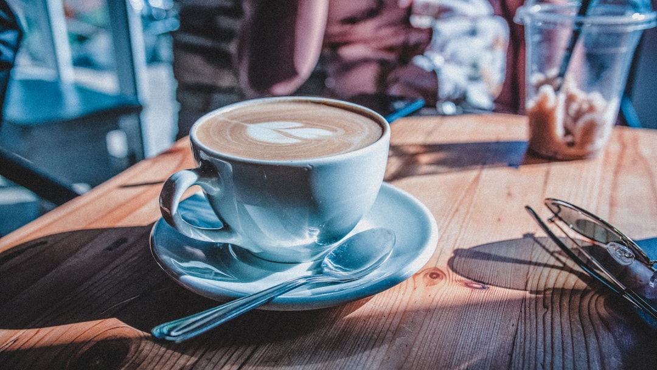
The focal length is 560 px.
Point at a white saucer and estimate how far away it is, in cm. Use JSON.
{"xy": [263, 274], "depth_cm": 29.7}
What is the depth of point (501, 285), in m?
0.305
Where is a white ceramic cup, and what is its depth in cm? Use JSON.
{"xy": [281, 189], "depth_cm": 27.9}
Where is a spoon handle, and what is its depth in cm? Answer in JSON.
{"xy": [229, 310], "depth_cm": 24.7}
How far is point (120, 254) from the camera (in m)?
0.329
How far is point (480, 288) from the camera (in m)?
0.303
